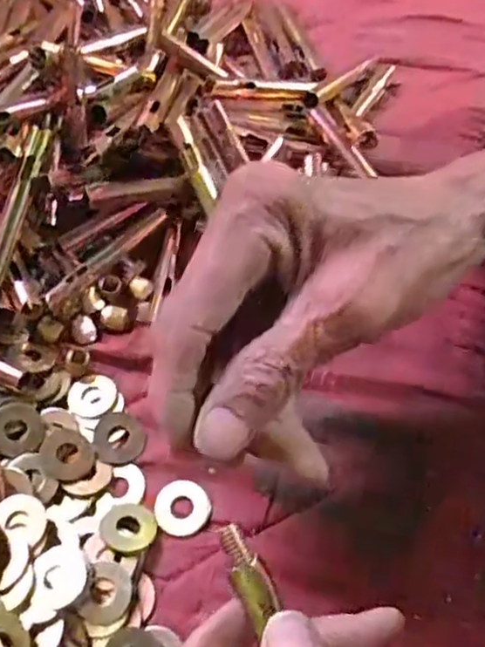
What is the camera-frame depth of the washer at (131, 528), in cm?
29.2
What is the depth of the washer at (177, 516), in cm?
29.5
